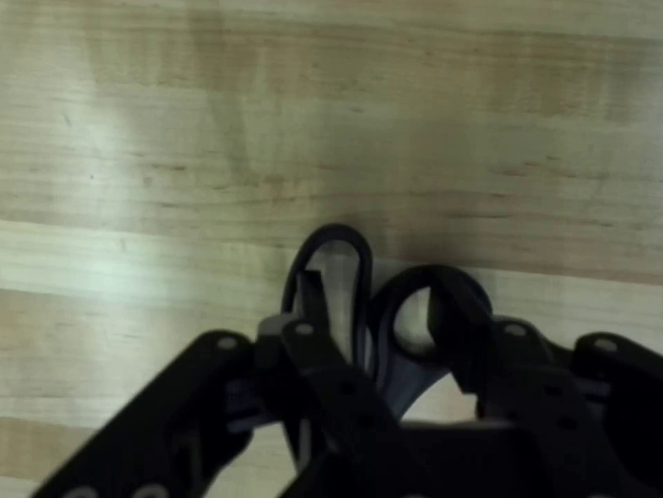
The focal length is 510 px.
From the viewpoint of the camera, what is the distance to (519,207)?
0.607ft

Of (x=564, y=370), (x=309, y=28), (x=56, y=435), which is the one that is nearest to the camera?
(x=564, y=370)

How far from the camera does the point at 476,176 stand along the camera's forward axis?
0.183 metres

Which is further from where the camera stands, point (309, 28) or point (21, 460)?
point (21, 460)

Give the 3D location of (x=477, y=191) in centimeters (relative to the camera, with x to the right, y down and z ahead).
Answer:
(5.1, -2.0, 18.4)

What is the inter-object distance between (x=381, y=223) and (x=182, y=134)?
3.12 inches

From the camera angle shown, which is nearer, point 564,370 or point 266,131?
point 564,370

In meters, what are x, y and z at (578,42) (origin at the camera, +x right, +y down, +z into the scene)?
(0.081, -0.068, 0.176)

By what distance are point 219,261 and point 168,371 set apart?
0.088 m

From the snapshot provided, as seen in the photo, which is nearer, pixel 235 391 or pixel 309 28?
pixel 235 391

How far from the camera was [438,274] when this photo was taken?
170 mm

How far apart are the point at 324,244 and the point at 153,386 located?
98 millimetres

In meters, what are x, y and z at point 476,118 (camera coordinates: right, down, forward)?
(0.050, -0.045, 0.180)

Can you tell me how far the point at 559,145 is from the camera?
0.595 ft

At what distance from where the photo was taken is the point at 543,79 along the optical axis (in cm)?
17.8

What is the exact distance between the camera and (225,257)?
0.189 metres

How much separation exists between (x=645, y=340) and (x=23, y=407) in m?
0.242

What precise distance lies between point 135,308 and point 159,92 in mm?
82

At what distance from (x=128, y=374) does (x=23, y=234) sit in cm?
6.8

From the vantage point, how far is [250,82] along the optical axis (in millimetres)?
178

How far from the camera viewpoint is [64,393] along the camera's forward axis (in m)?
0.199

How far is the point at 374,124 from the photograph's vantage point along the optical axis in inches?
7.10

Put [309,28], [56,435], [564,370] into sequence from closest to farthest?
[564,370] < [309,28] < [56,435]
